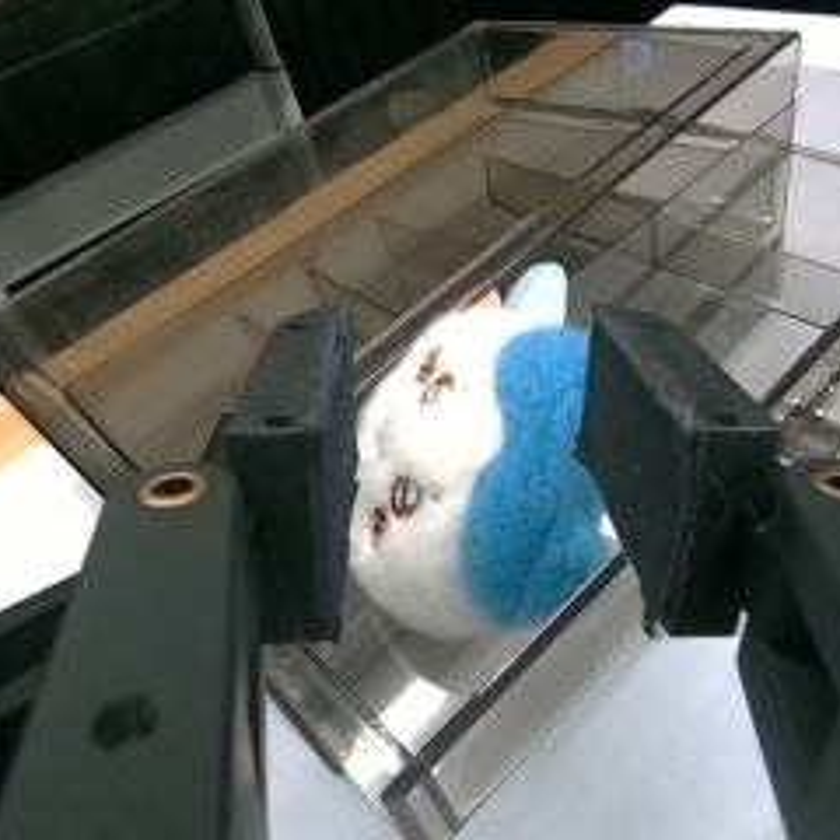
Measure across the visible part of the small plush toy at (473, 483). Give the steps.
Real span: about 6.4 cm
Endpoints: (450, 312), (494, 631)
Span in the image = sqrt((494 - 450)^2 + (631 - 312)^2) = 322 px
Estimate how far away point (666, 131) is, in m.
0.204
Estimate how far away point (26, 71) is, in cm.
139.1
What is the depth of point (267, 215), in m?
0.260
